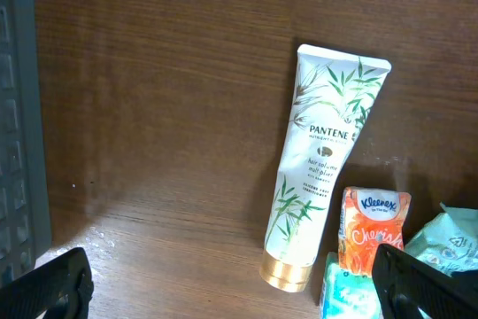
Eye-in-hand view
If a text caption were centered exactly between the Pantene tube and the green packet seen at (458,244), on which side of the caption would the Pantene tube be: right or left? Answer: left
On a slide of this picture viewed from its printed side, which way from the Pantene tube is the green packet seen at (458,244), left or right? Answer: right
